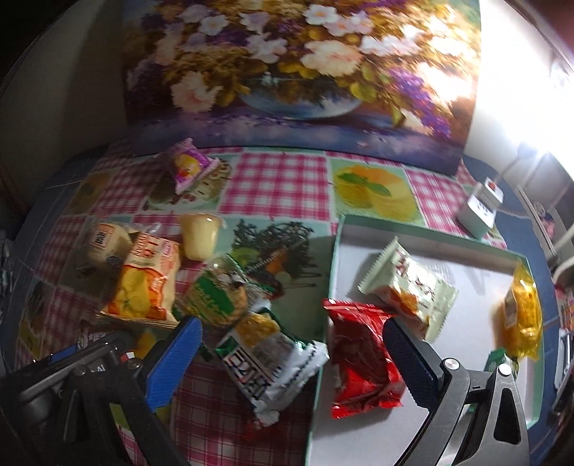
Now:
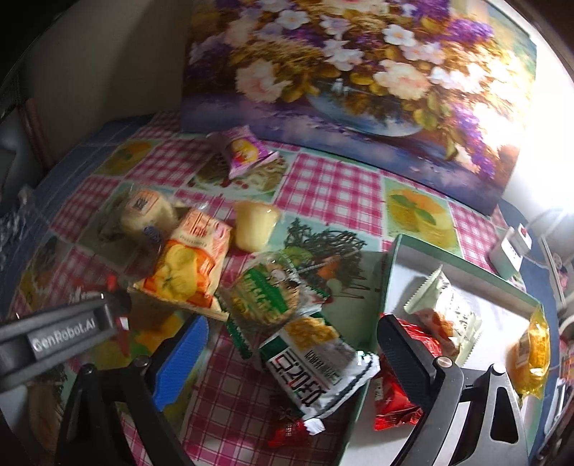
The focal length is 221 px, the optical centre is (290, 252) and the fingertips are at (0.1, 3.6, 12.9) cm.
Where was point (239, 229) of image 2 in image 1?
[185, 242]
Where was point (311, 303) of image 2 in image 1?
[261, 300]
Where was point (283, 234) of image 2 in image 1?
[230, 237]
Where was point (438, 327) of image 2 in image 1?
[398, 303]
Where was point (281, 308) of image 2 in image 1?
[227, 310]
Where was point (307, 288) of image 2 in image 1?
[254, 285]
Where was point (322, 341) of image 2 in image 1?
[266, 335]
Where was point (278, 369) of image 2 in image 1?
[231, 367]
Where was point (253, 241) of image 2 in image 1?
[198, 251]
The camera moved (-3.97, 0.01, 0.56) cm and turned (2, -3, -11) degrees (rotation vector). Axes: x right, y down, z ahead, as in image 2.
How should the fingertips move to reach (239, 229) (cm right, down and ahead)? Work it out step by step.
Match in image 1: (185, 242)
Lens distortion: too large to triangulate
Estimated depth: about 18.5 cm
Right of the camera: about -4.4 cm
Down from the camera: about -2.0 cm
Offset = (right, down, depth) - fingertips = (-4.4, -2.0, 18.5) - (0.1, 3.6, 12.9) = (-4.5, -5.6, 5.6) cm
If I closed now, would that point be between the fingertips? no
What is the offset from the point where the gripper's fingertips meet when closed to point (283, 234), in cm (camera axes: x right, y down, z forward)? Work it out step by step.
Match in image 1: (230, 237)
Lens distortion: small
Without the rotation = (230, 237) rotated by (-2, 3, 11) degrees = (245, 235)
Shift in x = 245 - 283 = -38 px
Pixels from centre = 245 - 290 = -45 px
Depth = (focal length * move right - pixels from centre * move ahead) / shift = (221 * (-3.97) - (-45) * 0.56) / (-38) = (-877.37 - (-25.2)) / (-38) = -852.17 / (-38) = 22.4 cm
Right of the camera = (x - centre x) * depth / focal length = (283 - 290) * 22.4 / 221 = -0.7 cm
Down from the camera = (y - centre y) * depth / focal length = (234 - 252) * 22.4 / 221 = -1.8 cm
Offset = (right, down, depth) - fingertips = (-0.7, -1.8, 22.4) - (0.1, 3.6, 12.9) = (-0.8, -5.4, 9.5) cm
If I closed now, would that point be between the fingertips? no
